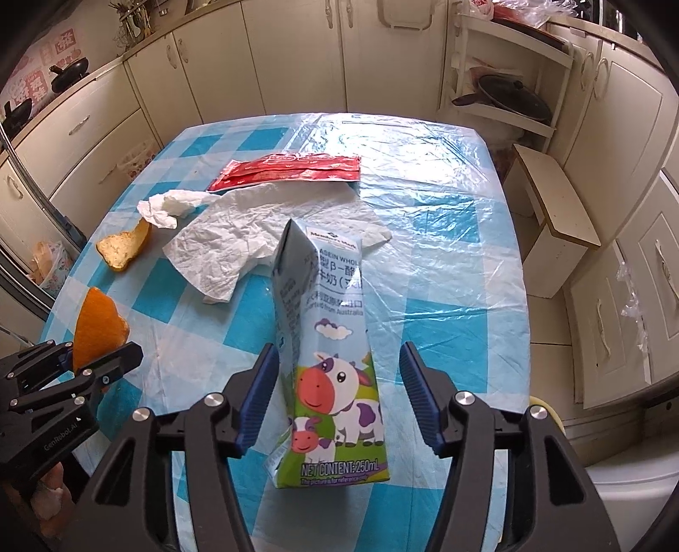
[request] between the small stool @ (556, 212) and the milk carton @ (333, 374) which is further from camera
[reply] The small stool lies farther out.
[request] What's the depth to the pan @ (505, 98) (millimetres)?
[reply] Maybe 526 millimeters.
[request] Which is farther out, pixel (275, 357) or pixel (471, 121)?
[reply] That would be pixel (471, 121).
